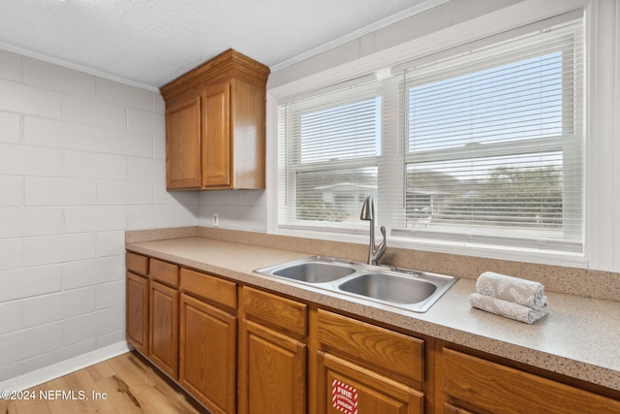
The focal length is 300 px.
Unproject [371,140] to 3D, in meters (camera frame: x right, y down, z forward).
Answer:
(0.38, -0.41, 1.81)

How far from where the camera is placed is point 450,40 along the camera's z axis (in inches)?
58.1

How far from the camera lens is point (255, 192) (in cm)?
242

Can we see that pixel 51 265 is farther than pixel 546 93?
Yes

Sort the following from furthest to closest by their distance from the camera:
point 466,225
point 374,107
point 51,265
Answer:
point 51,265, point 374,107, point 466,225

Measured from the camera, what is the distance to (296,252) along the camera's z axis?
81.7 inches

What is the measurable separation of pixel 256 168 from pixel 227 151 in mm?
248

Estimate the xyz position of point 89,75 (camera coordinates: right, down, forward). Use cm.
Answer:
(-171, -102, 229)

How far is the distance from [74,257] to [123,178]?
70 cm

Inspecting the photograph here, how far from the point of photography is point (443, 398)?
0.92 metres

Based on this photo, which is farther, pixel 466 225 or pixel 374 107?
pixel 374 107

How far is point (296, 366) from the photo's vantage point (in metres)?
1.28

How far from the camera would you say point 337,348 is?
1.16 m

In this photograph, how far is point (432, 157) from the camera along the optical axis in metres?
1.58

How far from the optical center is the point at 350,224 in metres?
1.92

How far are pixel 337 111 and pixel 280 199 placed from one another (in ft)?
2.53

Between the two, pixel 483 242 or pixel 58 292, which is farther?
pixel 58 292

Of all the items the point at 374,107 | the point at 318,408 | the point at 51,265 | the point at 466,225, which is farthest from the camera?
the point at 51,265

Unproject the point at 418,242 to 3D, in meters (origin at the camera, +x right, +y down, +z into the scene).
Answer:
(0.58, 0.19, 1.60)

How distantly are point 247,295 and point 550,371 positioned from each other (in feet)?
3.85

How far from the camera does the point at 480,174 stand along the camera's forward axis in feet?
4.73

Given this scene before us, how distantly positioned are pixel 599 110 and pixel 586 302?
0.73 metres

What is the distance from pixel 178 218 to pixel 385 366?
2395 mm
